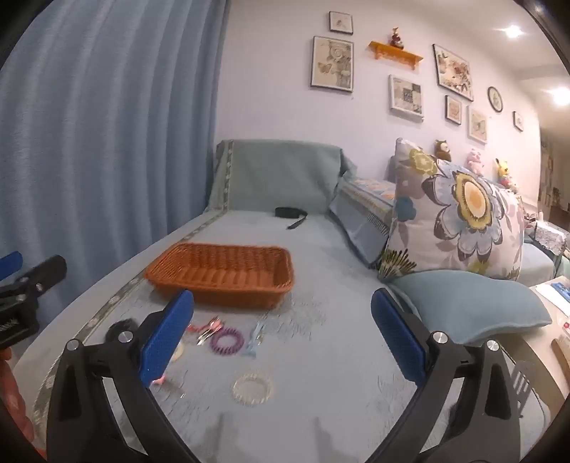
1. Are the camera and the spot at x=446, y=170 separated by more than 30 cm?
yes
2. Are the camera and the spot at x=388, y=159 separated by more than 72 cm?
yes
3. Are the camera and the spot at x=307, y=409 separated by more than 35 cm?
no
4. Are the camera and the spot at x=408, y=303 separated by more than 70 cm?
no
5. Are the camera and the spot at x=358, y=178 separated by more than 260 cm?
no
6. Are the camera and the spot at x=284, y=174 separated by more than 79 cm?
yes
